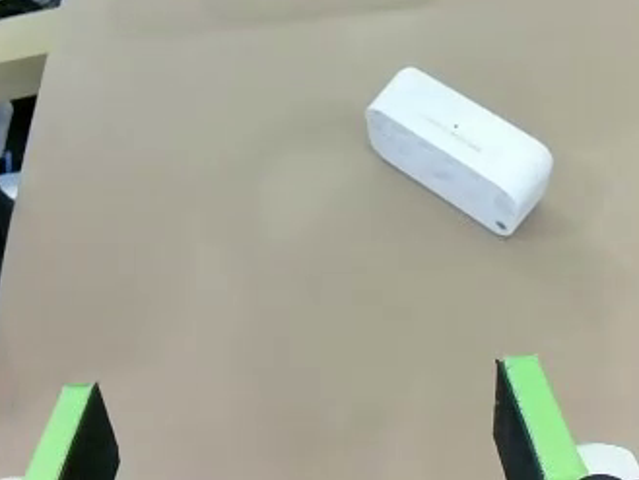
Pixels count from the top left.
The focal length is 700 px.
Question: The surface at (197, 26) further away than the surface at (589, 210)?
Options: No | Yes
Answer: Yes

Question: Tell me how far into the scene the surface at (587, 146) sits, measured from the camera.
Options: 948 millimetres | 546 millimetres
Answer: 546 millimetres

Question: Need depth of the surface at (255, 140) from the camera.
Options: 582 millimetres | 352 millimetres
Answer: 582 millimetres

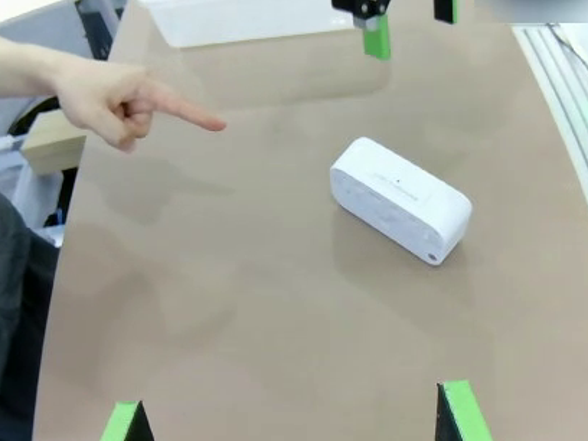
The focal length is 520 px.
Question: The surface at (369, 82) further away than the surface at (110, 371)?
Options: No | Yes
Answer: Yes

Question: Tell me how far into the scene the surface at (309, 33) sits, measured from the camera.
Options: 349 millimetres | 712 millimetres
Answer: 712 millimetres

Question: Need depth of the surface at (336, 274) from the camera.
Options: 512 millimetres | 349 millimetres
Answer: 512 millimetres

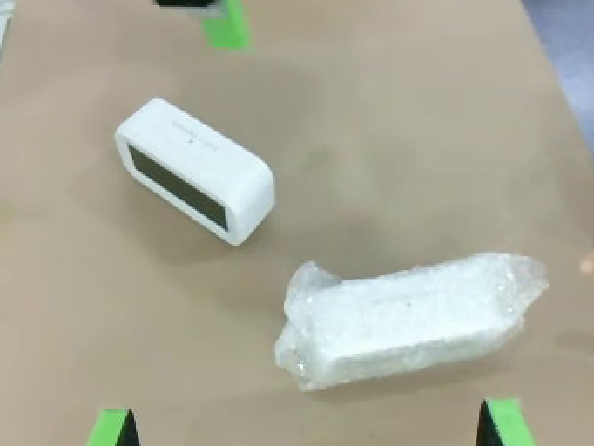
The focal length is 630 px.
Question: Tell me how far into the scene the surface at (459, 44) sits, measured from the camera.
Options: 1152 millimetres | 2046 millimetres | 649 millimetres
Answer: 649 millimetres

Question: Need depth of the surface at (314, 68) from the camera.
Options: 1449 millimetres | 2197 millimetres | 956 millimetres | 631 millimetres
Answer: 631 millimetres

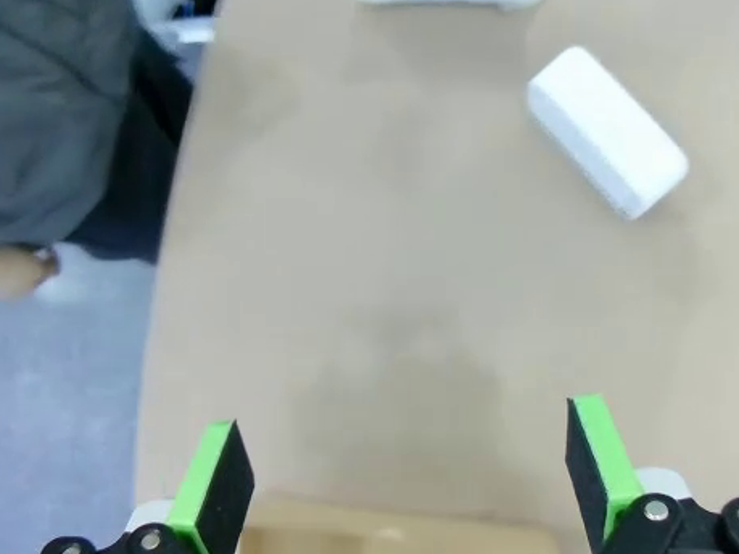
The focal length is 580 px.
Question: Tell me how far into the scene the surface at (329, 29) sits, measured from the camera.
Options: 243 millimetres | 522 millimetres | 1120 millimetres | 113 millimetres
Answer: 522 millimetres

Question: Need depth of the surface at (540, 271) from the camera.
Options: 280 millimetres | 778 millimetres | 467 millimetres
Answer: 467 millimetres

